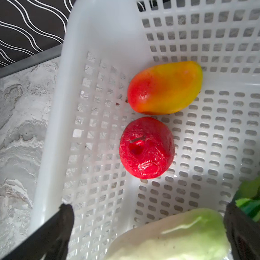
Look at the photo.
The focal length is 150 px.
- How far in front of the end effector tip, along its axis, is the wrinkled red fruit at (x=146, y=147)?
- Roughly 58 millimeters
